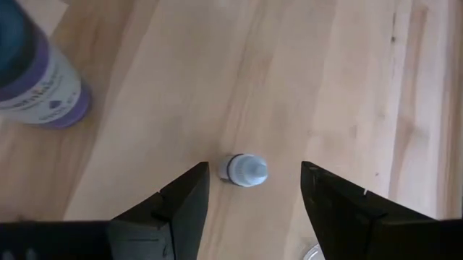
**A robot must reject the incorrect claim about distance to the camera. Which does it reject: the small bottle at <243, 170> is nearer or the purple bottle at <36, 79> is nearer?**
the small bottle is nearer

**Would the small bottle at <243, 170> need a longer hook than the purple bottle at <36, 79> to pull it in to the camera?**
yes

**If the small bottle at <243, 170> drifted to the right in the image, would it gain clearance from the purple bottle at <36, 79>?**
yes

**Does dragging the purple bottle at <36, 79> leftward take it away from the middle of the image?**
yes

